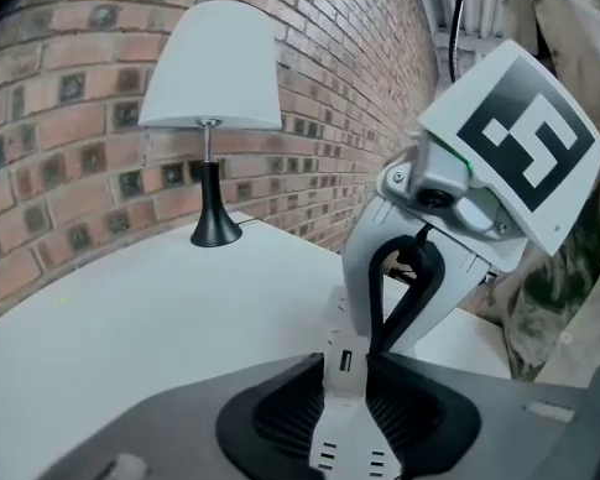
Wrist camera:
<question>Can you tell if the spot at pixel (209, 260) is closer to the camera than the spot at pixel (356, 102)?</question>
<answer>Yes.</answer>
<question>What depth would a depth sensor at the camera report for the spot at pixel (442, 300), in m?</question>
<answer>0.089 metres.</answer>
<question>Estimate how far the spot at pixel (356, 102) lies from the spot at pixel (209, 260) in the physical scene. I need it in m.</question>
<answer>0.826 metres.</answer>
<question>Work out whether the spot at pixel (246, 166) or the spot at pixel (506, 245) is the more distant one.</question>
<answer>The spot at pixel (246, 166).</answer>
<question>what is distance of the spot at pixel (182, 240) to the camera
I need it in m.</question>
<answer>0.341 metres.</answer>
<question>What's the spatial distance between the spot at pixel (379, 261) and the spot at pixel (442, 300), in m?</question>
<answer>0.048 metres.</answer>
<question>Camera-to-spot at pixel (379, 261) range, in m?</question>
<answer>0.106 metres.</answer>
